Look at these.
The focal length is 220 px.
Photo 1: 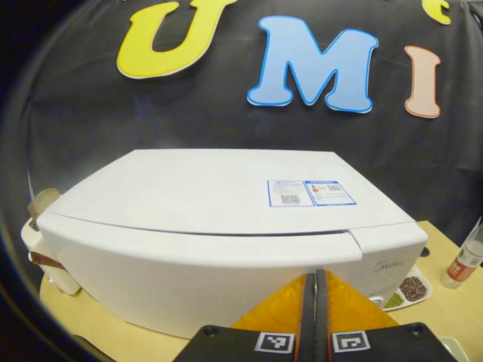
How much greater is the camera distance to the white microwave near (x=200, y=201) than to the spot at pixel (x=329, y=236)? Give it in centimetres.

6.0

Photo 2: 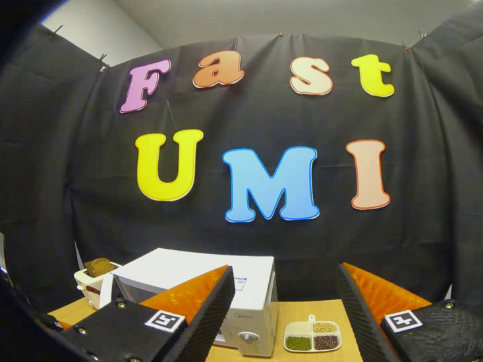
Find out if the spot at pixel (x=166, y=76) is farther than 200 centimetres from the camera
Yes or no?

no

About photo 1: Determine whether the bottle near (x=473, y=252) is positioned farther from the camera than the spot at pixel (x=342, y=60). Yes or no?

no

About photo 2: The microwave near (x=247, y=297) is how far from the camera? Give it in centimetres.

36.0

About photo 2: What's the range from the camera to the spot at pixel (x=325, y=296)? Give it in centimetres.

67.0

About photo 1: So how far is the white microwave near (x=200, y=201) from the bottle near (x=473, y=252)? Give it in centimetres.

49.0

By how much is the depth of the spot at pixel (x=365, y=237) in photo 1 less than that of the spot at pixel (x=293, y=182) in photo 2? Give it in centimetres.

59.5

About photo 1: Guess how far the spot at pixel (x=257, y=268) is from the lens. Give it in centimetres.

14.0

